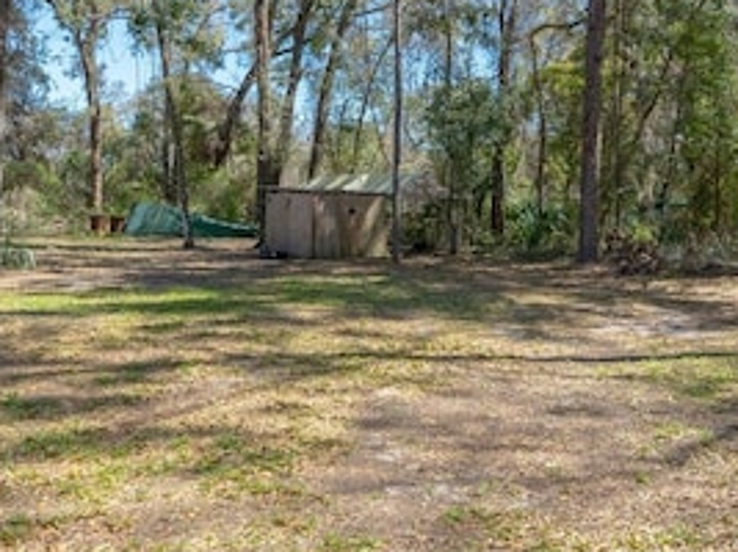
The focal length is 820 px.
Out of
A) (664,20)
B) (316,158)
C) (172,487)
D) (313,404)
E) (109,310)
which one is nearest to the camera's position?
(172,487)

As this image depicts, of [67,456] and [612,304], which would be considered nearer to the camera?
[67,456]

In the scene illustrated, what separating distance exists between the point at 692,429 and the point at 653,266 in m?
10.4

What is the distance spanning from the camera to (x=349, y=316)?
9.75 meters

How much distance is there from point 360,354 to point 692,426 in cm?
326

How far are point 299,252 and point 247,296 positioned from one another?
7795 millimetres

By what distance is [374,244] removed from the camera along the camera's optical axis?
65.1ft

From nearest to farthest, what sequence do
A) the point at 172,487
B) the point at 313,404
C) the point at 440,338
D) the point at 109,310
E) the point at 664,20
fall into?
1. the point at 172,487
2. the point at 313,404
3. the point at 440,338
4. the point at 109,310
5. the point at 664,20

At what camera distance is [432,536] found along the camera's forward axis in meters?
3.38

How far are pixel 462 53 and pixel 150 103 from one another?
51.7 feet

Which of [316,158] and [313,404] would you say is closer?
[313,404]

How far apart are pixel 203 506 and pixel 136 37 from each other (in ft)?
69.5

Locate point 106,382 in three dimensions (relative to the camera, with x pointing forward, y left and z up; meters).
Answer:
(6.43, 1.90, -0.77)

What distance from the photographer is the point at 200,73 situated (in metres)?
28.1

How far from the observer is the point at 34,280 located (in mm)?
13606

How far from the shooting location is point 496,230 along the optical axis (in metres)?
21.2

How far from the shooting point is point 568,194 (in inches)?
844

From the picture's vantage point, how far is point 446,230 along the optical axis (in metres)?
20.1

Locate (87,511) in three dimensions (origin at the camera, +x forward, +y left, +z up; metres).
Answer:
(3.84, 1.20, -1.03)

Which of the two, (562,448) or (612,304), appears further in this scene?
(612,304)

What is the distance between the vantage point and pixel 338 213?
19.3 meters

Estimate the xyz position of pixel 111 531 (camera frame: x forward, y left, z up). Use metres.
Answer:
(3.60, 1.03, -1.04)

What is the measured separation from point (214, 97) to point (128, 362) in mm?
24788
